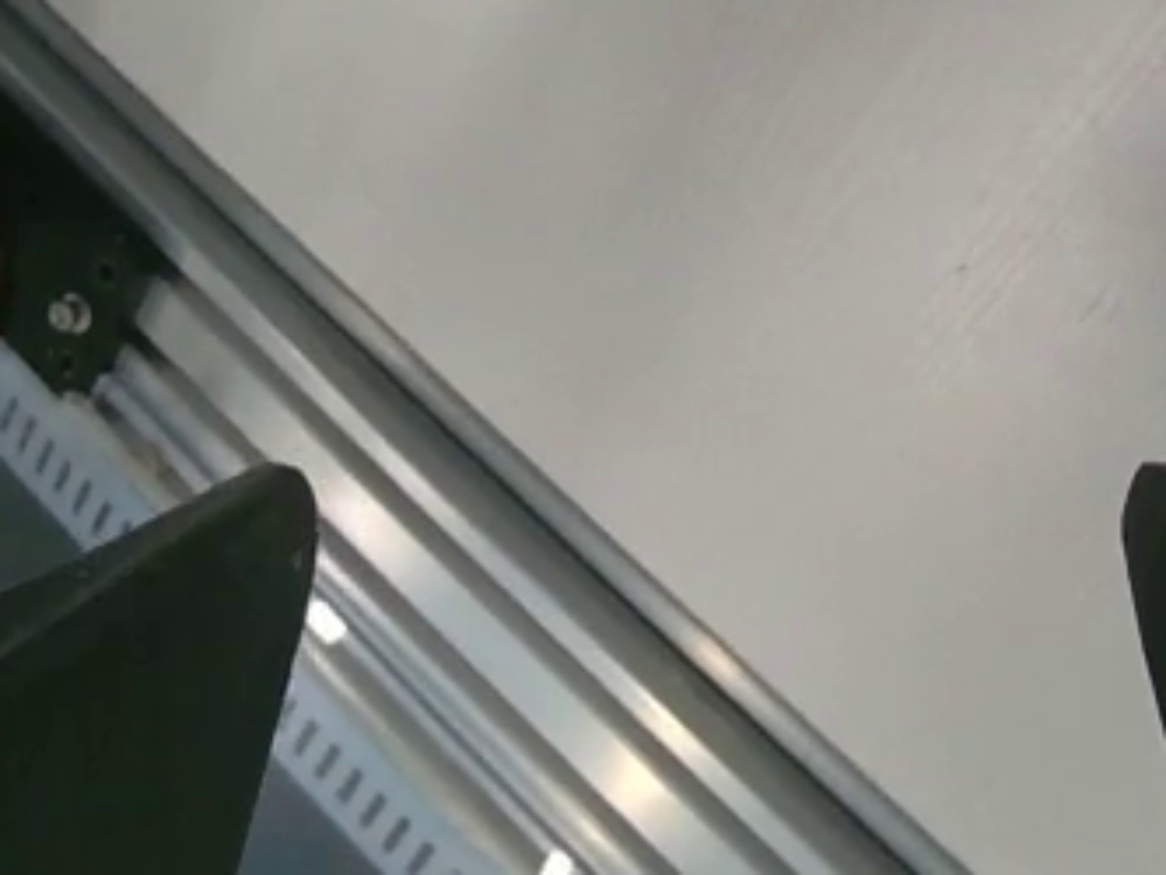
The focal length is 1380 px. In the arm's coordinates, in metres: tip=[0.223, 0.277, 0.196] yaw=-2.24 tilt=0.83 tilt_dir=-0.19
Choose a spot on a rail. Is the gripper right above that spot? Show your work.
Rail: at (505, 526)
Going straight down, the gripper lands at: (1088, 267)
Offset right in the image ≈ -0.168 m
Offset up in the image ≈ -0.089 m
Image right, in the arm's axes = (cos(yaw), sin(yaw)) = (cos(-2.24), sin(-2.24)) = (-0.620, -0.784)
Image up, in the arm's axes = (-sin(yaw), cos(yaw)) = (0.784, -0.620)
Move = offset right * image right + offset up * image up = -0.168 * (-0.620, -0.784) + (-0.089) * (0.784, -0.620) = (0.034, 0.187) m
Goal = tip + move = (0.223, 0.277) + (0.034, 0.187) = (0.257, 0.464) m
Distance to move = sqrt(0.034^2 + 0.187^2) = 0.190 m
Lined up (within 0.02 m)? 0.190 >= 0.02, so no
